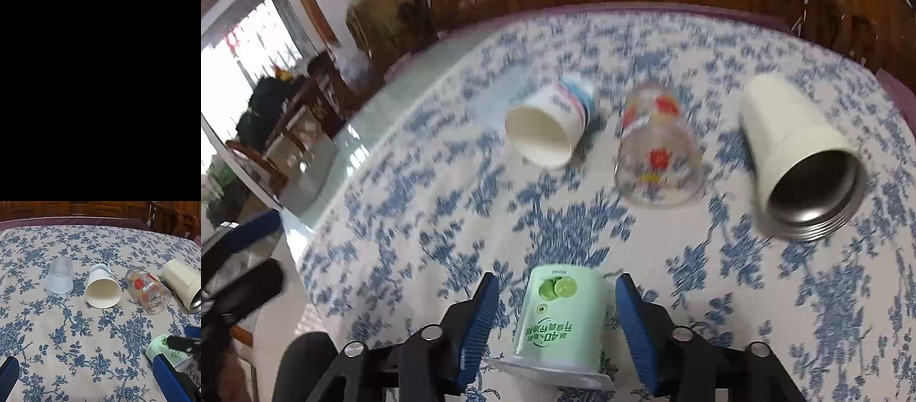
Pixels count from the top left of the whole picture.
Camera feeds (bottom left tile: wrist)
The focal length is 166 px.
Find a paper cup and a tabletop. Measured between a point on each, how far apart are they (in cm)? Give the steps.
Paper cup: pixel (102, 289), depth ≈ 31.2 cm
Tabletop: pixel (59, 336), depth ≈ 28.5 cm
Offset in the image plane ≈ 11.6 cm
Depth offset = 31.2 - 28.5 = 2.7 cm
Distance = sqrt(offset in the image plane^2 + depth offset^2) = sqrt(11.6^2 + 2.7^2) = 11.9 cm
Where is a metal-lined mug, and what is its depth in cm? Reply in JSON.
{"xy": [189, 288], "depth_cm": 30.9}
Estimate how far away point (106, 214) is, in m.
1.205
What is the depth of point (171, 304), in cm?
36.1
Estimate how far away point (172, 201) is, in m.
1.123
